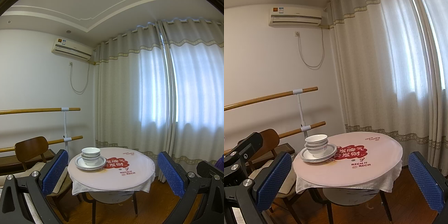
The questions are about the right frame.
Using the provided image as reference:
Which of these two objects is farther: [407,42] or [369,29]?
[369,29]

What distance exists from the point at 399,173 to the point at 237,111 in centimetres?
186.9

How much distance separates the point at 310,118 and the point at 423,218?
192.7cm

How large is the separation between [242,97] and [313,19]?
1.53 meters

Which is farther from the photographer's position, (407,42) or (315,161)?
(407,42)

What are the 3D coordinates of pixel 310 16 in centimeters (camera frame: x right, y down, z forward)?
(-42.6, -146.8, 180.4)

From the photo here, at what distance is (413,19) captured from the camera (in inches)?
38.30

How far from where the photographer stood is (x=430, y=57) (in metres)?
0.93

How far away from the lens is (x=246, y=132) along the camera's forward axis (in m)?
1.59

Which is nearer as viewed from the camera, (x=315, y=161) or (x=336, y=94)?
(x=315, y=161)

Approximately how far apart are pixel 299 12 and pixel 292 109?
1.48 m

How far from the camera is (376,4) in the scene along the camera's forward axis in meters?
1.24

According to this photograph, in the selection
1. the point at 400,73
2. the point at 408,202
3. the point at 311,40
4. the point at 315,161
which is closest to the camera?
the point at 315,161

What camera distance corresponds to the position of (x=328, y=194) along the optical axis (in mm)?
733

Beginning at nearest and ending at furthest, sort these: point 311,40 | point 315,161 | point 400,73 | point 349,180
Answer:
1. point 349,180
2. point 315,161
3. point 400,73
4. point 311,40

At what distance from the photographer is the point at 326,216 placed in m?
1.07

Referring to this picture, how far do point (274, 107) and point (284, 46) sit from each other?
2.866ft

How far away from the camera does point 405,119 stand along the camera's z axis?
1361mm

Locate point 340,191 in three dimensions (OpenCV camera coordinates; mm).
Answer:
(18, 460, 726)

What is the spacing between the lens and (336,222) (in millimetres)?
956

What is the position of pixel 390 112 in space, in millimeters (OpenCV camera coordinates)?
(613, 8, 1517)

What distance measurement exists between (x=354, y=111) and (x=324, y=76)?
2.396ft

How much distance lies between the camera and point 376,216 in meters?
0.94
